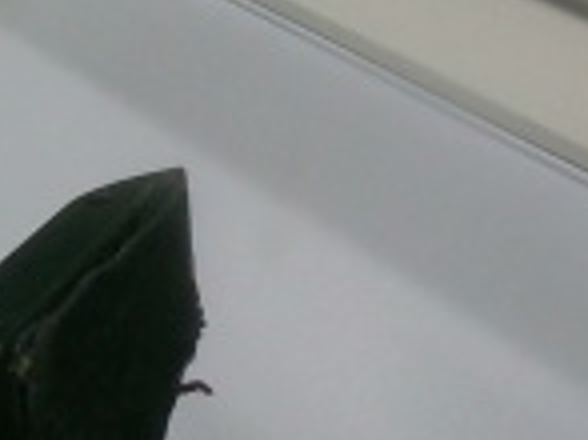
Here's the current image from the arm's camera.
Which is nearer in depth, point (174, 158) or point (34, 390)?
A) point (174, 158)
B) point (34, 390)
B) point (34, 390)

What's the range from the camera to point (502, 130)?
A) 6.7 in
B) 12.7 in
B) 12.7 in

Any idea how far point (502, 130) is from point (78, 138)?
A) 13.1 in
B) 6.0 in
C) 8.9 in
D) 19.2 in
B) 6.0 in

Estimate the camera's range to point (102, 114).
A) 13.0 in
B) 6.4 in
A) 13.0 in

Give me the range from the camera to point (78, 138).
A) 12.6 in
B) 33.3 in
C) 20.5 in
A) 12.6 in

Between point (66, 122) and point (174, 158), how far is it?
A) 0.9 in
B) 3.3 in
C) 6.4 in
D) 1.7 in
D) 1.7 in

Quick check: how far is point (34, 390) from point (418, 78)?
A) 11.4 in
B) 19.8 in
A) 11.4 in

